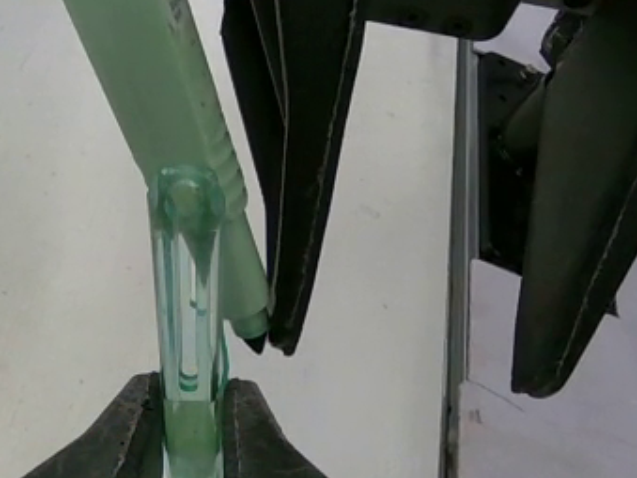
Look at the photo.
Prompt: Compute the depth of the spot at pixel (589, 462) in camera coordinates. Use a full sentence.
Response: The photo places the spot at pixel (589, 462) at a depth of 17.7 inches.

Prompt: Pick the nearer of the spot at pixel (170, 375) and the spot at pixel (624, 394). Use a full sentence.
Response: Comparing how far the spot at pixel (170, 375) and the spot at pixel (624, 394) are from the camera, the nearer is the spot at pixel (170, 375).

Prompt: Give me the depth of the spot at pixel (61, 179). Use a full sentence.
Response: The distance between the lens and the spot at pixel (61, 179) is 15.8 inches.

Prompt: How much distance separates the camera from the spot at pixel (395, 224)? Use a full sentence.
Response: The camera sees the spot at pixel (395, 224) at a depth of 19.2 inches.

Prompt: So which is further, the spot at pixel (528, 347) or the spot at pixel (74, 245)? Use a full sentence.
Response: Ranking the spot at pixel (528, 347) and the spot at pixel (74, 245) by depth, the farther comes out as the spot at pixel (74, 245).

